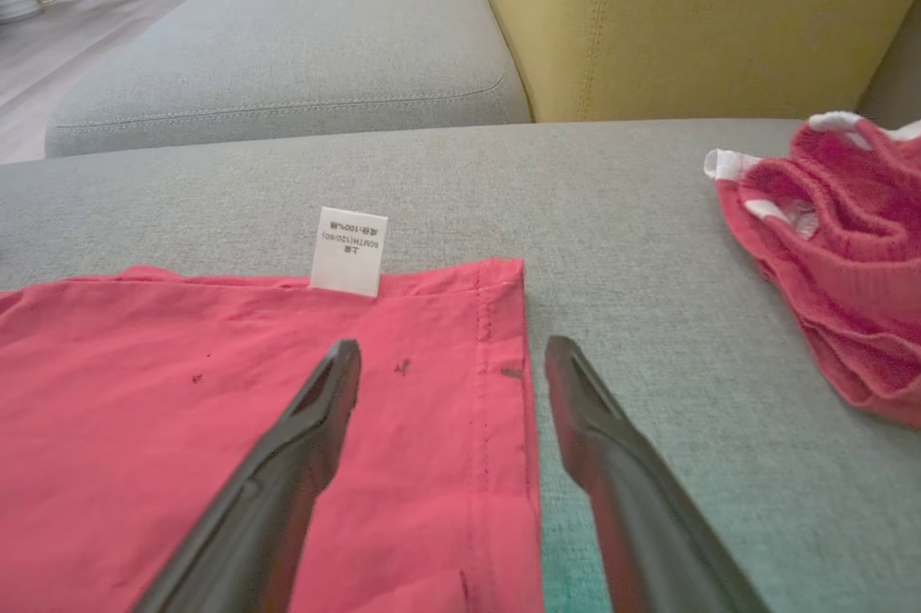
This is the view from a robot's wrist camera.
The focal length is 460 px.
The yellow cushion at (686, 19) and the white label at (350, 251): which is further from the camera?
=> yellow cushion
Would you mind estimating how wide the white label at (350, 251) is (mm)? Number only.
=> 26
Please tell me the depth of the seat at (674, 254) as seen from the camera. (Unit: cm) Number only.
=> 20.6
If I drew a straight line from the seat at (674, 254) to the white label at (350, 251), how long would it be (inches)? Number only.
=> 5.6
